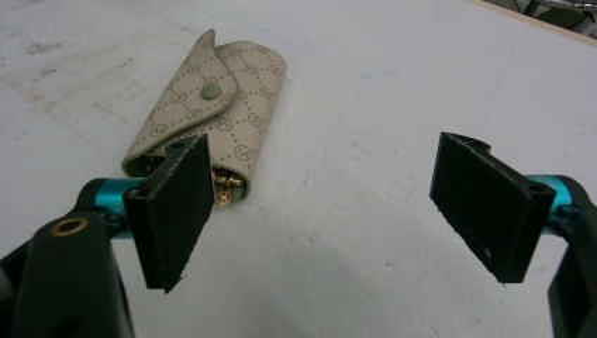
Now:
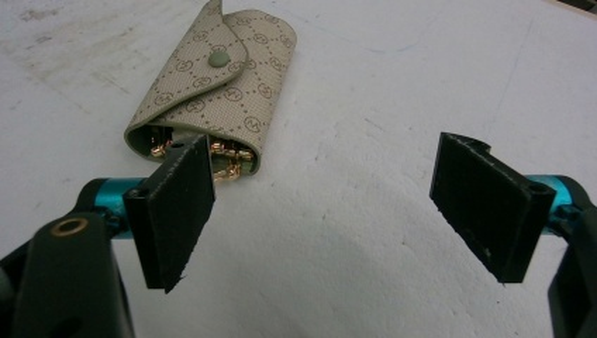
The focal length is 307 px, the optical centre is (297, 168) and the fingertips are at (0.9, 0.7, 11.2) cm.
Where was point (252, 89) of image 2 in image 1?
[242, 119]
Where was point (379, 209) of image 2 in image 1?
[364, 231]
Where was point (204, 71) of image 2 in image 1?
[197, 103]
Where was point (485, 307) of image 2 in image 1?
[464, 326]
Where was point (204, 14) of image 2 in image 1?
[199, 47]
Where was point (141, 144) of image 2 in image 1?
[138, 172]
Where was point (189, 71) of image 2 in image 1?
[183, 103]
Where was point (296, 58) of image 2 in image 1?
[286, 85]
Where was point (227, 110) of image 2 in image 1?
[218, 140]
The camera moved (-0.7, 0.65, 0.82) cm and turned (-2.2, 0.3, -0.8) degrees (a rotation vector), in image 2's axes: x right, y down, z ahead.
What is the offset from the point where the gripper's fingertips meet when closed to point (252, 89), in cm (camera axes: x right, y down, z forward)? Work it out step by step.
Match in image 1: (242, 119)
Lens distortion: small
Without the rotation = (242, 119) rotated by (2.2, -0.3, 0.8) degrees = (241, 106)
Shift in y = 106 - 89 = 17 px
Pixels from centre = 106 - 168 = -62 px
Depth = (focal length × move down - pixels from centre × move ahead) / shift = (307 × 0.65 - (-62) × 0.82) / 17 = (199.55 - (-50.84)) / 17 = 250.39 / 17 = 14.7 cm
Right of the camera = (x - centre x) × depth / focal length = (252 - 297) × 14.7 / 307 = -2.2 cm
Down from the camera = (y - centre y) × depth / focal length = (89 - 168) × 14.7 / 307 = -3.8 cm
From the fingertips = (right, down, depth) - fingertips = (-2.2, -3.8, 14.7) - (0.9, 0.7, 11.2) = (-3.1, -4.5, 3.5) cm
Would the fingertips close on that exact spot? no
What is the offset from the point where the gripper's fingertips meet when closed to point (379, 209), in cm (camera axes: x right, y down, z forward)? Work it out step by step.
Match in image 1: (364, 231)
Lens distortion: small
Without the rotation = (364, 231) rotated by (2.2, -0.3, 0.8) degrees = (361, 220)
Shift in x = 361 - 379 = -18 px
Pixels from centre = 361 - 297 = 64 px
Depth = (focal length × move right - pixels from centre × move ahead) / shift = (307 × (-0.7) - 64 × 0.82) / (-18) = (-214.9 - 52.48) / (-18) = -267.38 / (-18) = 14.9 cm
Right of the camera = (x - centre x) × depth / focal length = (379 - 297) × 14.9 / 307 = 4.0 cm
Down from the camera = (y - centre y) × depth / focal length = (209 - 168) × 14.9 / 307 = 2.0 cm
From the fingertips = (right, down, depth) - fingertips = (4.0, 2.0, 14.9) - (0.9, 0.7, 11.2) = (3.1, 1.3, 3.7) cm
Would the fingertips close on that exact spot? no
